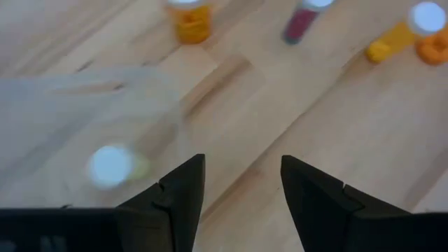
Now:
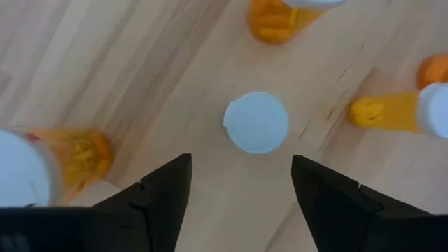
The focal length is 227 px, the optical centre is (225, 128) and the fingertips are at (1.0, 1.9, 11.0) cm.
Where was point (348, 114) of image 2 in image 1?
[366, 54]
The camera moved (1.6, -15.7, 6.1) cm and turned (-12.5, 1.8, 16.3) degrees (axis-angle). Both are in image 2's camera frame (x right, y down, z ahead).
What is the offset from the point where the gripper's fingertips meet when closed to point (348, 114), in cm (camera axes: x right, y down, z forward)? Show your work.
In image 1: (366, 54)
Lens distortion: small
With the camera's turn undone = (366, 54) rotated by (12.5, -1.8, -16.3) degrees = (337, -45)
Shift in y = -45 - 114 = -159 px
Pixels from centre = -45 - 128 = -173 px
Depth = (focal length * move down - pixels from centre * move ahead) / shift = (227 * (-15.7) - (-173) * 6.1) / (-159) = (-3563.9 - (-1055.3)) / (-159) = -2508.6 / (-159) = 15.8 cm
Right of the camera = (x - centre x) * depth / focal length = (348 - 225) * 15.8 / 227 = 8.6 cm
Down from the camera = (y - centre y) * depth / focal length = (114 - 128) * 15.8 / 227 = -1.0 cm
Offset = (right, down, depth) - fingertips = (8.6, -1.0, 15.8) - (1.0, 1.9, 11.0) = (7.6, -2.9, 4.8) cm
Between the fingers? no
